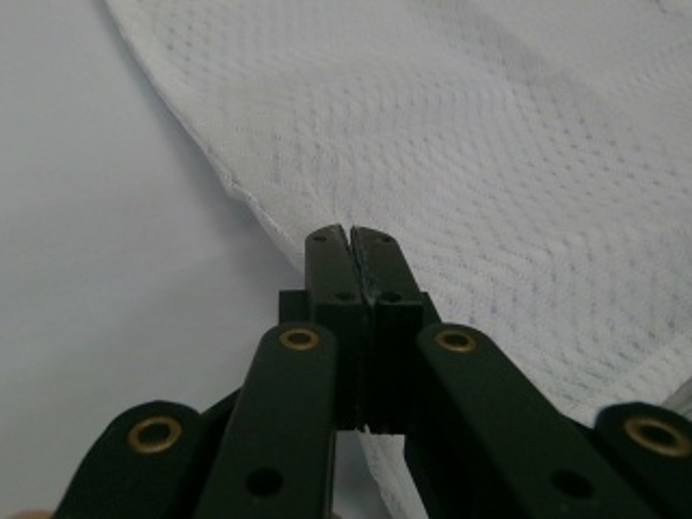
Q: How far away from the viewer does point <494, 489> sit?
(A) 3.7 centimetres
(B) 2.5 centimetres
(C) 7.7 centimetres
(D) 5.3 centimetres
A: (D) 5.3 centimetres
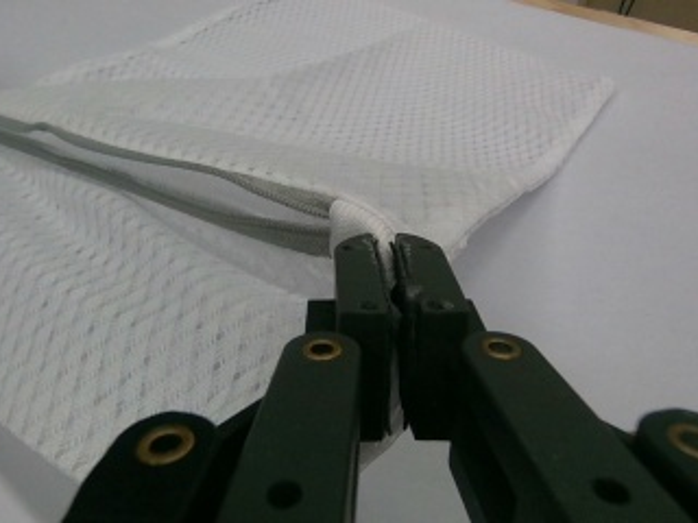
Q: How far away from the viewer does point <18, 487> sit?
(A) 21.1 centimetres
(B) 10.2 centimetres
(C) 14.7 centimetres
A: (C) 14.7 centimetres
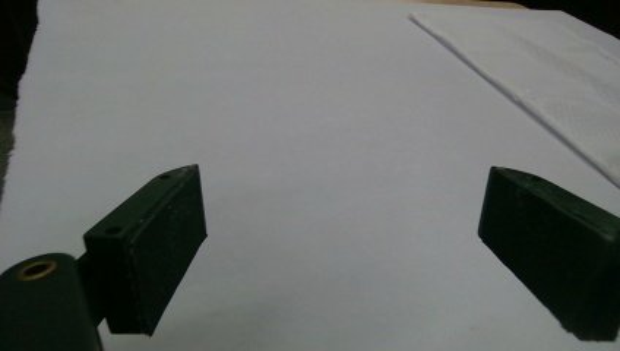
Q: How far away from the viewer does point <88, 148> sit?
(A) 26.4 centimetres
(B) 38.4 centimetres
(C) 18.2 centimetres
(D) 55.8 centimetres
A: (C) 18.2 centimetres
